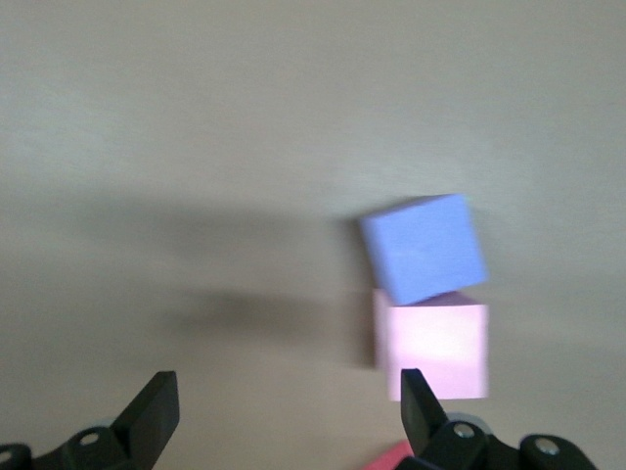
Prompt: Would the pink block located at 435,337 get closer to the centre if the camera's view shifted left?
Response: no

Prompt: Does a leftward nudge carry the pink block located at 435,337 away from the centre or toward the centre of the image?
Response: toward the centre

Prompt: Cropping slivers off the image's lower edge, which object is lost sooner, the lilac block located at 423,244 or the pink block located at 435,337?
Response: the pink block

